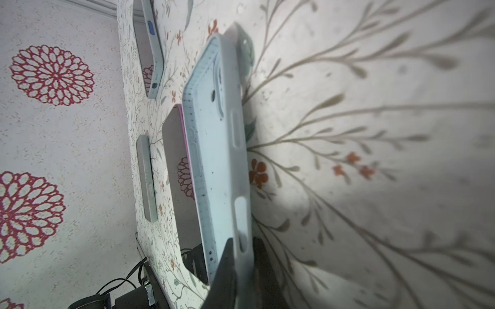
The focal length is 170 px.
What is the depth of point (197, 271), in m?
0.159
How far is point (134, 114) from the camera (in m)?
0.428
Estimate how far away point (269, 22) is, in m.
0.081
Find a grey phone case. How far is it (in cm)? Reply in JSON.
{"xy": [143, 142], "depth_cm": 30.7}
